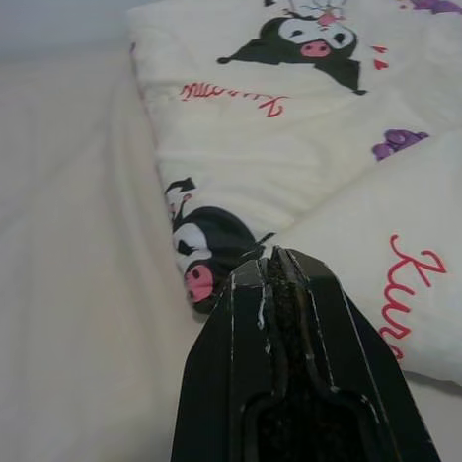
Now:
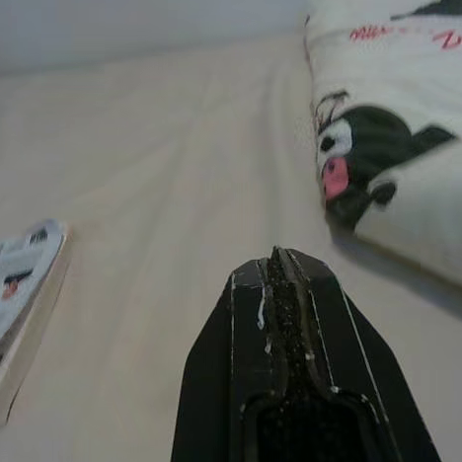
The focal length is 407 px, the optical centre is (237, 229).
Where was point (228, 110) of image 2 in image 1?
[71, 173]
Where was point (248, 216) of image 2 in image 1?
[124, 327]
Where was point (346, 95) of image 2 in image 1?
[192, 186]
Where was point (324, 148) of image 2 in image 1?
[182, 251]
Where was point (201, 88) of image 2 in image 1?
[32, 136]
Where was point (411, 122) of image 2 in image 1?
[252, 228]
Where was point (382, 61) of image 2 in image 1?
[219, 136]
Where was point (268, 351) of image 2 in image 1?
on the gripper
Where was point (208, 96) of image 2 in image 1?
[44, 150]
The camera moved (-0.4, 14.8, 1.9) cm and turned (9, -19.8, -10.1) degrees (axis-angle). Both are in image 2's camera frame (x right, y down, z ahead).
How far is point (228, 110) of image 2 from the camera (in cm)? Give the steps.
Match in image 1: (71, 173)
Lens distortion: small
Without the rotation = (71, 173) rotated by (-9, 19.8, 10.1) degrees = (226, 225)
Parallax in y = 225 - 110 = 115 px
Pixels from centre = 225 - 229 = -4 px
Depth = (focal length * move down - pixels from centre * move ahead) / parallax = (407 * 14.8 - (-4) * 1.9) / 115 = (6023.6 - (-7.6)) / 115 = 6031.2 / 115 = 52.4 cm
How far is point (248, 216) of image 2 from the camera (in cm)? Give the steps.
Match in image 1: (124, 327)
Lens distortion: small
Without the rotation = (124, 327) rotated by (-9, 19.8, 10.1) degrees = (244, 383)
Parallax in y = 383 - 216 = 167 px
Pixels from centre = 383 - 229 = 154 px
Depth = (focal length * move down - pixels from centre * move ahead) / parallax = (407 * 14.8 - 154 * 1.9) / 167 = (6023.6 - 292.6) / 167 = 5731 / 167 = 34.3 cm
